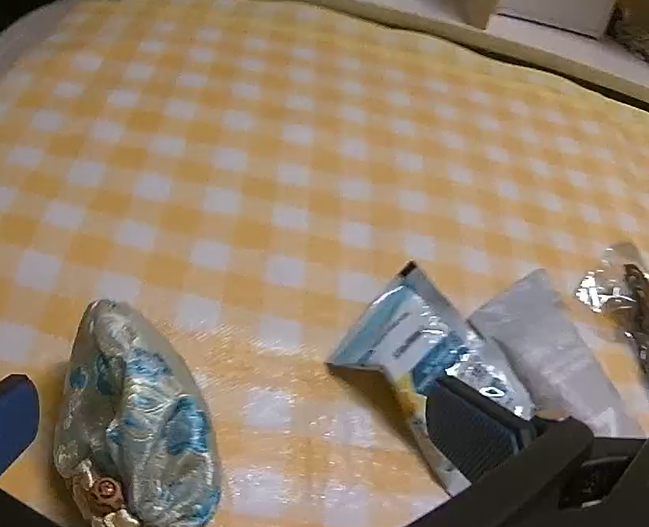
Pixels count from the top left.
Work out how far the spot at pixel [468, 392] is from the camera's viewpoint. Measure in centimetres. 13.1 cm.
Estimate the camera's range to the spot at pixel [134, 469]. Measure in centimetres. 16.7 cm.
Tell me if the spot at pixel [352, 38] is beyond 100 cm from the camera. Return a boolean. False
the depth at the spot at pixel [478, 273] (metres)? 0.347 m.
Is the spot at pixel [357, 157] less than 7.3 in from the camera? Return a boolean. False
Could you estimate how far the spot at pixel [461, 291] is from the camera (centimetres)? 33.2 cm.
